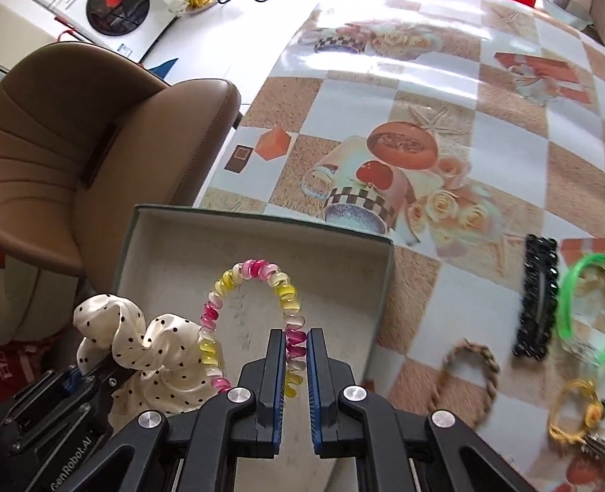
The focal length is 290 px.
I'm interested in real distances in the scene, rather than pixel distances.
**Question:** Now find how far point x=265, y=240 is from point x=317, y=312.
**Answer:** It comes to 5.9 centimetres.

**Question:** Distance of point x=221, y=68 from the lens?
**Answer:** Close to 113.3 centimetres.

**Question:** What's the depth to point x=364, y=172?
**Answer:** Close to 19.4 centimetres.

**Question:** How far apart are point x=416, y=238 and point x=364, y=172 in real space, point to point?
**Answer:** approx 5.8 centimetres

**Question:** Please compute the straight-line distance between point x=221, y=68 and point x=341, y=74.
**Answer:** Best guess: 121.1 centimetres.

**Question:** Could you check which is nearer to the camera, point x=317, y=312 or point x=341, y=74?
**Answer:** Point x=317, y=312 is closest.

**Question:** Give the depth of point x=265, y=240 relative to the camera.
**Answer:** Approximately 19.5 centimetres.

**Question:** What's nearer the camera in this picture, point x=90, y=402 or point x=416, y=238?
**Answer:** Point x=90, y=402 is closer to the camera.

